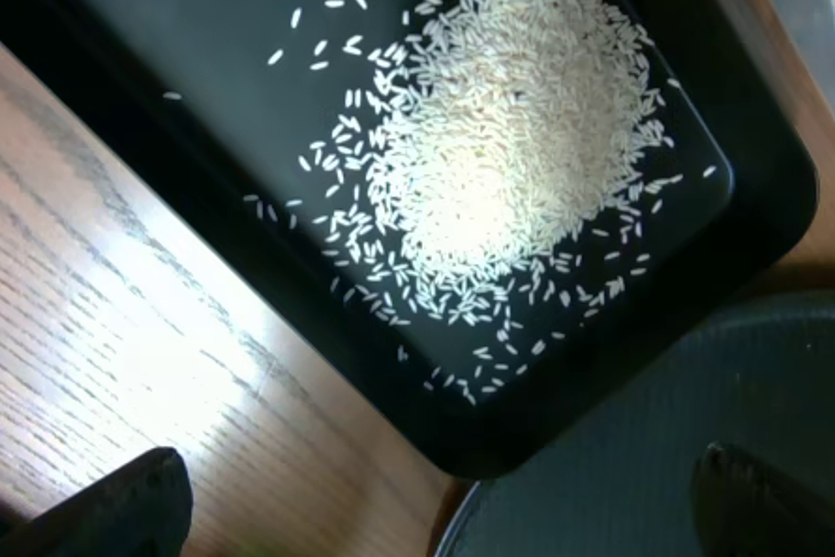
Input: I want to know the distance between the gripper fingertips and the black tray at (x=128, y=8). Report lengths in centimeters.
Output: 20.9
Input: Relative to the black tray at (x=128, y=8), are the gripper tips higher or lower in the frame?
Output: lower
